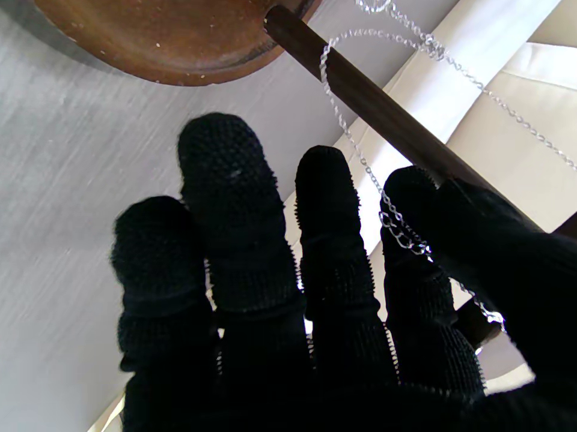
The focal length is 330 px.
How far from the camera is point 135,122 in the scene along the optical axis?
150 mm

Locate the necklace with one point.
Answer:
[404,234]

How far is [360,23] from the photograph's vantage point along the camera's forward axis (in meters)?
0.21

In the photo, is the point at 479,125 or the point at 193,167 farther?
the point at 479,125

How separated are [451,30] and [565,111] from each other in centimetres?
12.0

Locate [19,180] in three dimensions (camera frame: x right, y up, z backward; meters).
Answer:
(-0.099, 0.013, -0.135)

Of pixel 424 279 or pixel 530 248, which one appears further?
pixel 424 279

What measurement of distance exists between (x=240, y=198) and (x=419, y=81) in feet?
0.96

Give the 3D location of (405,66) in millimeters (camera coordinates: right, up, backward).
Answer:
(111, 142, -298)

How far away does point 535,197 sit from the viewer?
259 millimetres

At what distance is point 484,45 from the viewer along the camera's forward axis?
26.2 cm

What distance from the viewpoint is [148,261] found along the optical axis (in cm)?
7.7

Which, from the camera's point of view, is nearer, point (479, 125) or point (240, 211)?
point (240, 211)

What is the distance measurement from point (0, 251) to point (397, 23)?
272mm

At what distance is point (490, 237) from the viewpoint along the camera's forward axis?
66mm

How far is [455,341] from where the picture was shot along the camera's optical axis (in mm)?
97

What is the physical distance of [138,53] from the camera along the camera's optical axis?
11.8 cm

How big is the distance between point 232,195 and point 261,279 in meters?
0.02
